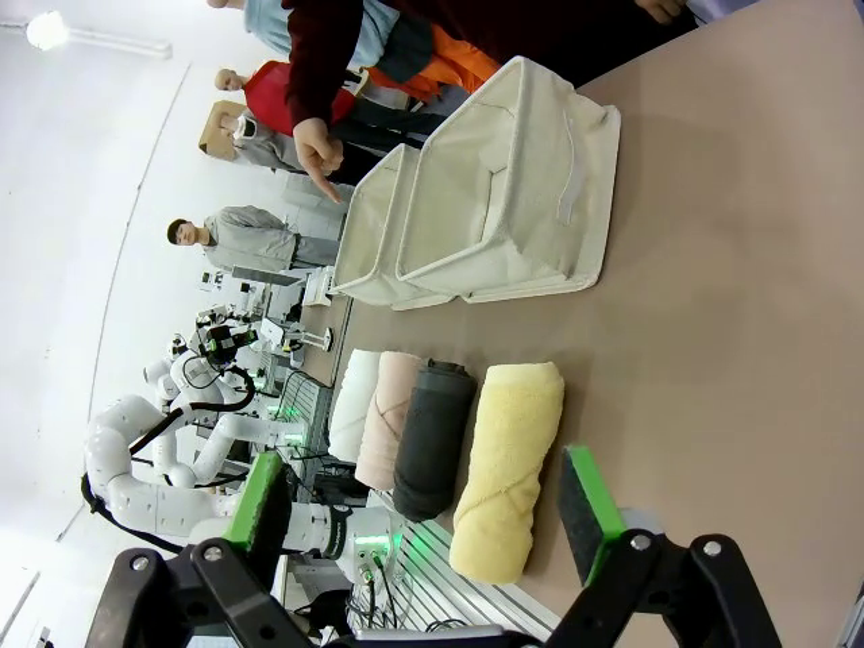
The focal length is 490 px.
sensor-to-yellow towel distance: 44 cm.
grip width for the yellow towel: 7 cm.
